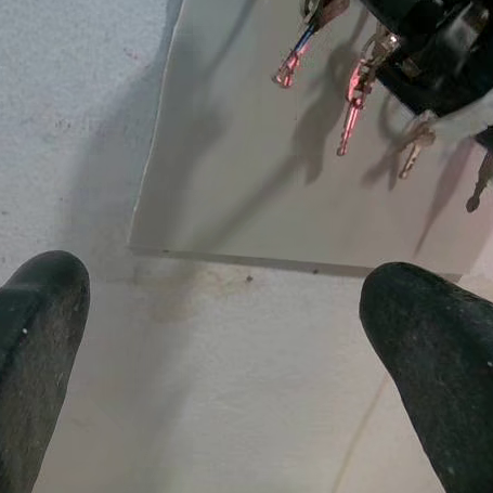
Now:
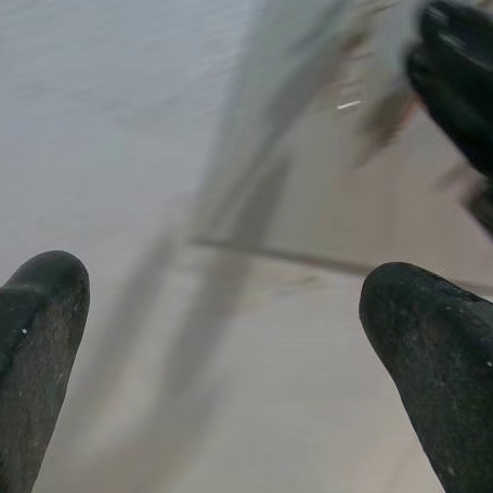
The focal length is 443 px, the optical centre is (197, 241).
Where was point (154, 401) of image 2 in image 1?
[105, 408]
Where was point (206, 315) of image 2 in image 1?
[150, 320]
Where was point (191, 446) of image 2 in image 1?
[146, 448]
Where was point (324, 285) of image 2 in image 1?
[264, 283]
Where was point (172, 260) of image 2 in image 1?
[112, 269]
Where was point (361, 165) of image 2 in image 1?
[291, 166]
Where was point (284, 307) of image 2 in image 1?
[227, 306]
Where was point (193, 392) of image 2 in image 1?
[143, 396]
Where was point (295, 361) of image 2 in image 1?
[242, 357]
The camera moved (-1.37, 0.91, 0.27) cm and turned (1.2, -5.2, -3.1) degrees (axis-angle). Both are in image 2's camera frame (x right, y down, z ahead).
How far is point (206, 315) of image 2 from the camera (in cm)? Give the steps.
Match in image 1: (150, 320)
Lens distortion: small
With the camera's turn undone = (150, 320) rotated by (-1.2, 5.2, 3.1) degrees = (186, 328)
Disparity in x = 186 - 206 = -20 px
Pixels from centre = 186 - 197 = -11 px
Depth = (focal length · move right - pixels from centre · move ahead) / disparity = (443 · (-1.37) - (-11) · 0.27) / (-20) = (-606.91 - (-2.97)) / (-20) = -603.94 / (-20) = 30.2 cm
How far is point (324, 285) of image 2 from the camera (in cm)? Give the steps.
Match in image 1: (264, 283)
Lens distortion: small
With the camera's turn undone = (264, 283) rotated by (-1.2, 5.2, 3.1) degrees = (303, 298)
Disparity in x = 303 - 324 = -21 px
Pixels from centre = 303 - 197 = 106 px
Depth = (focal length · move right - pixels from centre · move ahead) / disparity = (443 · (-1.37) - 106 · 0.27) / (-21) = (-606.91 - 28.62) / (-21) = -635.53 / (-21) = 30.3 cm
